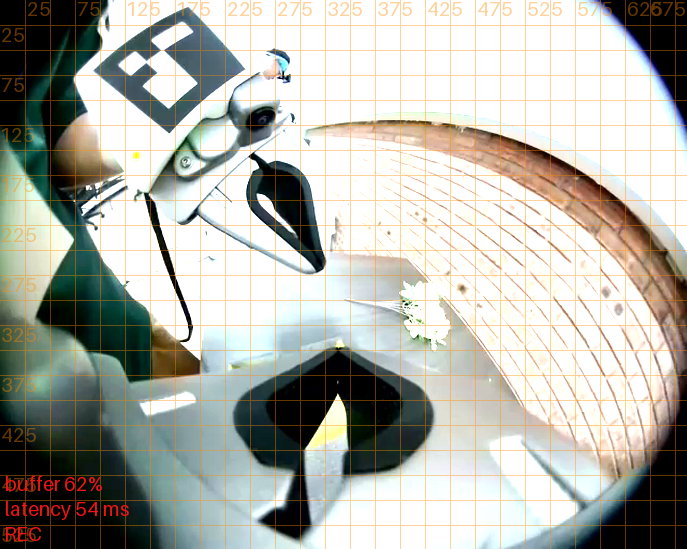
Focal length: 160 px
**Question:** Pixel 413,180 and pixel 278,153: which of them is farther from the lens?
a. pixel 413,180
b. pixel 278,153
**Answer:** a

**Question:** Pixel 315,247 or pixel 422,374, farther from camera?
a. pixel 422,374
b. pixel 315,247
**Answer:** b

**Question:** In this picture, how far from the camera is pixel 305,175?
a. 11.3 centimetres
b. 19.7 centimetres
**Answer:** a

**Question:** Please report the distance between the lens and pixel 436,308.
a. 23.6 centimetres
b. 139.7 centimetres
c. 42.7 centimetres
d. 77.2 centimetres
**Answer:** c

